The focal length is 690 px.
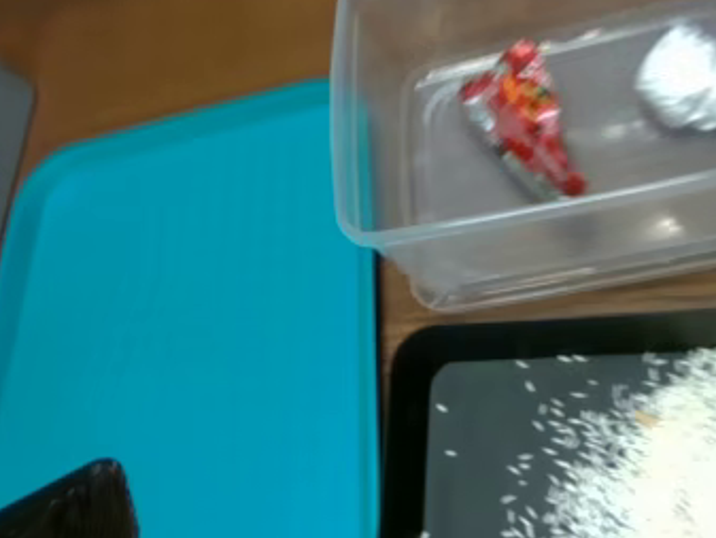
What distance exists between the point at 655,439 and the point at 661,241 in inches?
4.17

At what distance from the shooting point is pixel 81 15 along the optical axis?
69.8 centimetres

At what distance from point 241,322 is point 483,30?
0.825 feet

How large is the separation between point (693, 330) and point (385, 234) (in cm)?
17.2

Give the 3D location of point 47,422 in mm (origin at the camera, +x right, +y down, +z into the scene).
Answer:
(-207, 103, 506)

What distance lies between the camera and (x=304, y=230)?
0.484m

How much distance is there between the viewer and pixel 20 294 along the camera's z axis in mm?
564

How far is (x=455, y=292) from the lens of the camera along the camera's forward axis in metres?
0.414

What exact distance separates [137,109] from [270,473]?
1.128 feet

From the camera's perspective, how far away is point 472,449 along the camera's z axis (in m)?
0.377

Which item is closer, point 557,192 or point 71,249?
point 557,192

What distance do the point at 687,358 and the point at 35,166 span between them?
1.791 ft

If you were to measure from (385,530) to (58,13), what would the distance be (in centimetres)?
60.7

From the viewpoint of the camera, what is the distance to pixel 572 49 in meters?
0.448

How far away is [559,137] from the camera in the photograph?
39.2cm

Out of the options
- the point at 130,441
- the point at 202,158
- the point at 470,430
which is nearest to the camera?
the point at 470,430

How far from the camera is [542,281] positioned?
1.282 ft

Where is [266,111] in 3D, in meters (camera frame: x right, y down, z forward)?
(-0.067, -0.120, 0.537)

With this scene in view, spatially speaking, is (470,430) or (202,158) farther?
(202,158)

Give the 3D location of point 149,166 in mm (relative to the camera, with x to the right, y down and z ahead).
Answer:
(-161, -81, 570)

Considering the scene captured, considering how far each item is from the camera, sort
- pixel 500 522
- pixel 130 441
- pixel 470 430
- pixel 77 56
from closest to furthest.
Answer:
pixel 500 522, pixel 470 430, pixel 130 441, pixel 77 56

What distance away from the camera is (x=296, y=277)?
0.470 meters

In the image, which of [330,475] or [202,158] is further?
[202,158]
